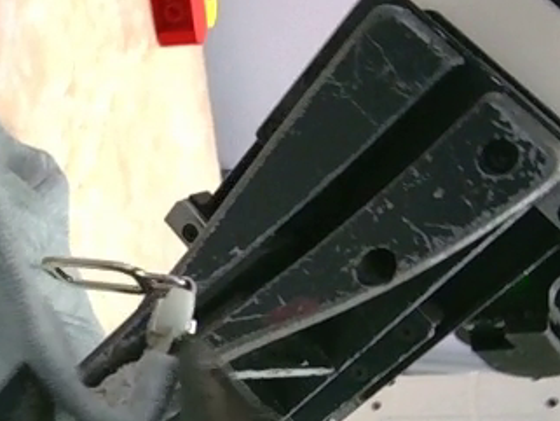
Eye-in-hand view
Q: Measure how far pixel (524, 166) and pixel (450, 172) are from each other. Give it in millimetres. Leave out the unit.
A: 14
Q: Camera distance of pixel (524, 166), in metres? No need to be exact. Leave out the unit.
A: 0.17
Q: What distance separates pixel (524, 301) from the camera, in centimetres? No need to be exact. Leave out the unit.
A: 30
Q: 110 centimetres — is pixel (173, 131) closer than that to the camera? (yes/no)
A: Yes
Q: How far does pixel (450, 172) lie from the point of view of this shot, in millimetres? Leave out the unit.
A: 171
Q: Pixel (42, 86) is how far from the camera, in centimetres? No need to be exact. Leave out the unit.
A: 39
